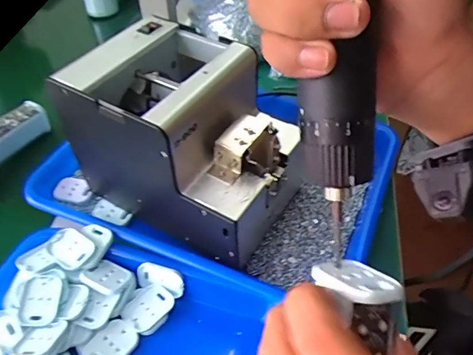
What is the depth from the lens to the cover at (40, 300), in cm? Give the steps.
Edges: (40, 275), (40, 326)
True size across the view ≈ 4.0 cm
Apparent size = 326 - 275 = 51 px
Focal length ≈ 420 px
Distance from the camera = focal length × true size / apparent size = 420 × 4.0 / 51 = 32.9 cm
